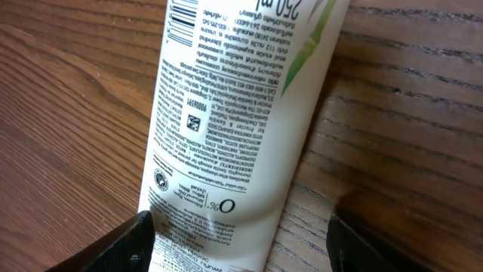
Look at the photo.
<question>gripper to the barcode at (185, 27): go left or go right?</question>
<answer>left</answer>
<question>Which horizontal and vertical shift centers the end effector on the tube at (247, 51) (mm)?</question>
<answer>2 to the right, then 65 up</answer>
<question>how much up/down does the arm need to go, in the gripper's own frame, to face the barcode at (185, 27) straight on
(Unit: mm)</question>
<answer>70 up</answer>
